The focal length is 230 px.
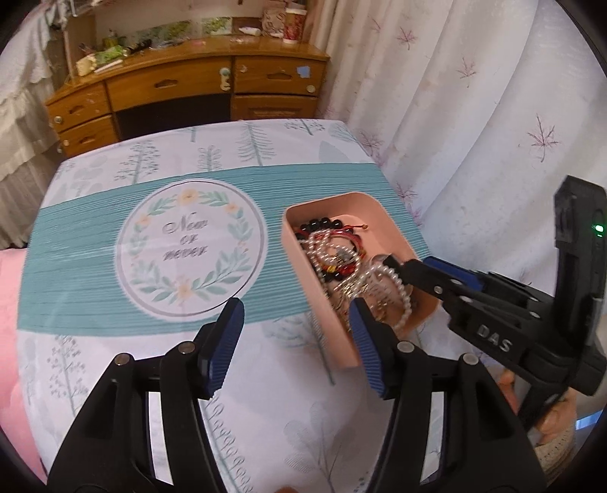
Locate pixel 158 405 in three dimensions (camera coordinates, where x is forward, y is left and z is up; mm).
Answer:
(158, 139, -167)

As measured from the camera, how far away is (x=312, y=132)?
0.44 meters

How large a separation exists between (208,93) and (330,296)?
82.9 centimetres

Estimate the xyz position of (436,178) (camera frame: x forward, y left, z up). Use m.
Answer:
(0.426, -0.297, 0.128)

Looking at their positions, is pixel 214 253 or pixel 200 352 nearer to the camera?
pixel 200 352

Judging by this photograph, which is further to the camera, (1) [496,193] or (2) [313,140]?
(2) [313,140]

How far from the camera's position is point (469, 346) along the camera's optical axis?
9.49 inches

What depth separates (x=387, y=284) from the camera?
0.796 feet

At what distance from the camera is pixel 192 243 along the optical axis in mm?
265

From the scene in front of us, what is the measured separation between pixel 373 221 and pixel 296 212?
110mm

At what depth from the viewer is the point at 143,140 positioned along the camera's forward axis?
358 mm

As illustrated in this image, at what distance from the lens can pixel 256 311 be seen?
9.25 inches

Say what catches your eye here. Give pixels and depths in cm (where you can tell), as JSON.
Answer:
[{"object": "tablecloth", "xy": [95, 265]}, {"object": "pink tray", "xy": [299, 273], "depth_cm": 25.1}]

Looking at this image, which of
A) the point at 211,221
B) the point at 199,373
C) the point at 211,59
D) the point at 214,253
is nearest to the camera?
the point at 199,373

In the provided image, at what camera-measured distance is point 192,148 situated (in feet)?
1.18

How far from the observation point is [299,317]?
239mm

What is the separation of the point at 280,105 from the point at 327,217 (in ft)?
2.37

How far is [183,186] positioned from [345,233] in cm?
24.0
